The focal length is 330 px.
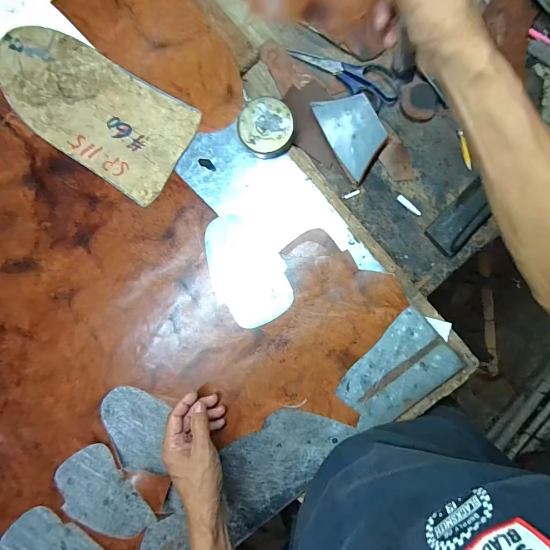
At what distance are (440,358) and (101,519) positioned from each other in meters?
0.525

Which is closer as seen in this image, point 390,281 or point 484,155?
point 484,155

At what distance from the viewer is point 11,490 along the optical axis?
1.643ft

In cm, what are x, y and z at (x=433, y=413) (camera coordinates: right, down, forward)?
(23.0, 19.9, 46.1)

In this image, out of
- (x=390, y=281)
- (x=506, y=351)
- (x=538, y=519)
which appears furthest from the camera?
(x=506, y=351)

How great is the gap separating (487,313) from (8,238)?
1.481 metres

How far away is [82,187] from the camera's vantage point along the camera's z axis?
0.497 m

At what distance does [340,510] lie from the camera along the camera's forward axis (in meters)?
0.332

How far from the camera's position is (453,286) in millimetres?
1263

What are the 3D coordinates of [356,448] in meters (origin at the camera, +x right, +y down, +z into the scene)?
(0.104, 0.216, 0.407)

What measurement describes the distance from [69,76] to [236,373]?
1.562 feet

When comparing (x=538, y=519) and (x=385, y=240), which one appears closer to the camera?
(x=538, y=519)

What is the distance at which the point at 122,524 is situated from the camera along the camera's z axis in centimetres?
48.2

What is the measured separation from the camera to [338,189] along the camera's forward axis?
496 mm

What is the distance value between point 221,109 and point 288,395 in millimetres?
418

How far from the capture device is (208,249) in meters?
0.483

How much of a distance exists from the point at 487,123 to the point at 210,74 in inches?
14.74

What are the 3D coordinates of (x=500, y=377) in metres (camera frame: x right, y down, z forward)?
(0.935, 0.421, 1.301)

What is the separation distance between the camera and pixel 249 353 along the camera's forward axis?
1.543 ft

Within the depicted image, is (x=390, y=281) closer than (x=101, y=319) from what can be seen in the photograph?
Yes

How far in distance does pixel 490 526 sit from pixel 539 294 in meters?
0.203

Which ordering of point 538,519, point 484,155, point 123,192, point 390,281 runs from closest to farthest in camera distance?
point 538,519
point 484,155
point 390,281
point 123,192

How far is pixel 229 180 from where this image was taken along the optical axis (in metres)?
0.487
